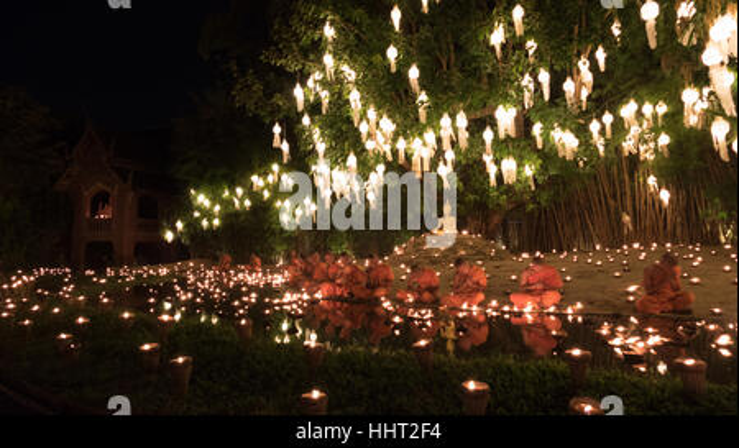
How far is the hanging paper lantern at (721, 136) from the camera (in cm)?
392.6
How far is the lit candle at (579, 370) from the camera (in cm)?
382.8
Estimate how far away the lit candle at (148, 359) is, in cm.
454.7
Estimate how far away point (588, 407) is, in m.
3.059
